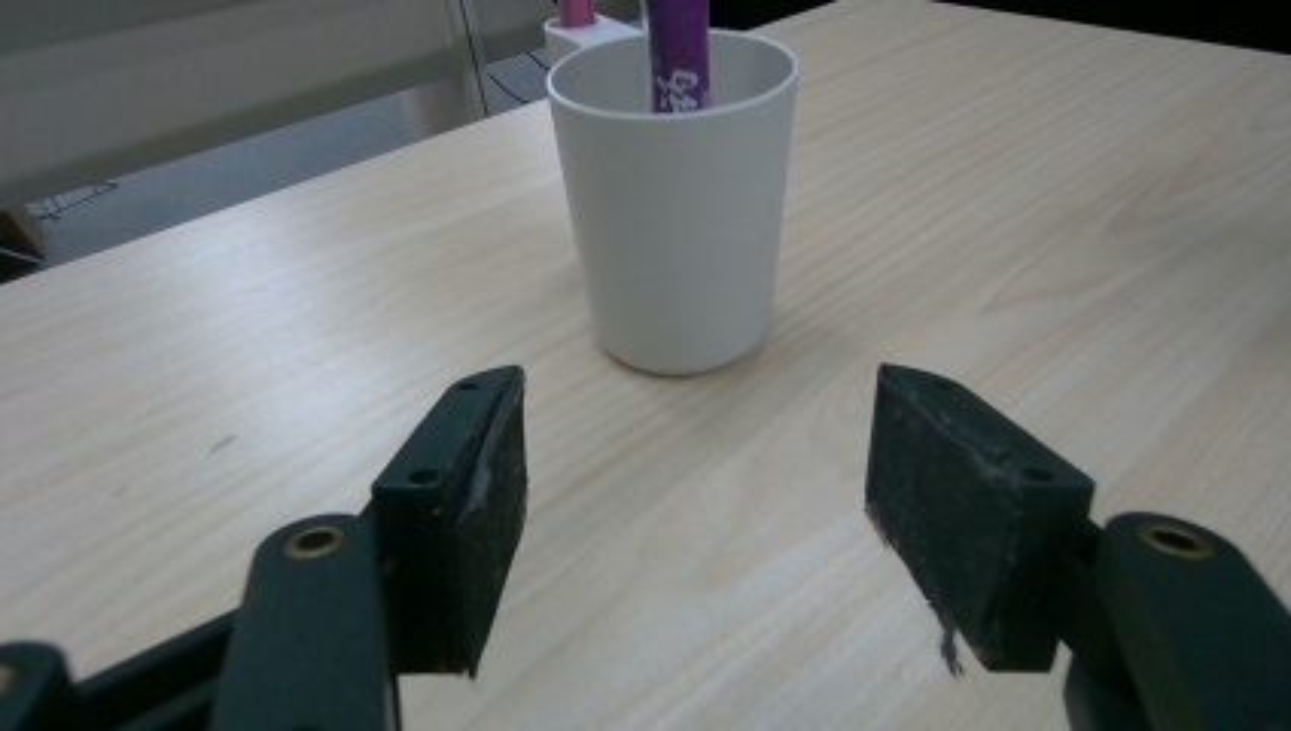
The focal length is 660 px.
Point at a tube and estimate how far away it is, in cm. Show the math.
Position in the image: (677, 53)
Edge pixels: (651, 56), (709, 55)
Size in the image = sqrt((709 - 651)**2 + (56 - 55)**2) = 58 px
Actual size ~ 1.6 cm
Distance = focal length * actual size / size in the image = 660 * 1.6 / 58 = 18.2 cm
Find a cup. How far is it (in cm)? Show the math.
Position in the image: (674, 199)
Edge pixels: (564, 187), (784, 187)
Size in the image = 784 - 564 = 220 px
Actual size ~ 6.7 cm
Distance = focal length * actual size / size in the image = 660 * 6.7 / 220 = 20.1 cm
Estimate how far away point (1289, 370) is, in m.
0.214
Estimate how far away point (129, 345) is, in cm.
28.4
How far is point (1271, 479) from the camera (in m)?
0.184
